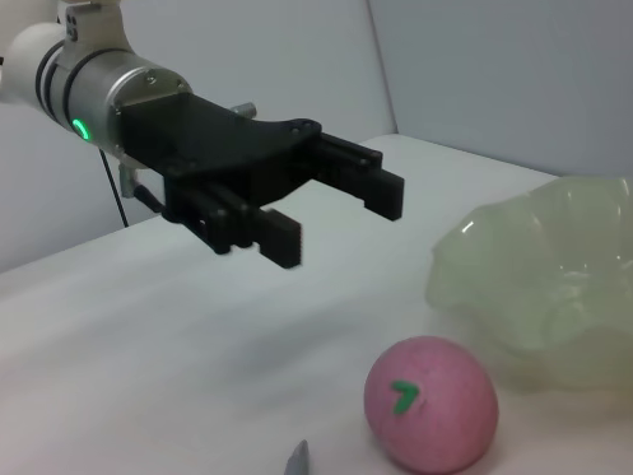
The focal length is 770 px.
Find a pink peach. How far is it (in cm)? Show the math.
Position in the image: (433, 401)
Edges: (364, 405), (497, 405)
Size in pixels = 497 - 364 = 133 px
True size ≈ 6.6 cm
Distance = focal length × true size / size in pixels = 770 × 6.6 / 133 = 38.2 cm
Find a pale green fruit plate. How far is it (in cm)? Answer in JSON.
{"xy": [559, 259], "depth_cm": 53.2}
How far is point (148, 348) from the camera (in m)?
0.589
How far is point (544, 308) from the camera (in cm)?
50.7
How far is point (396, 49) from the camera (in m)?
0.906
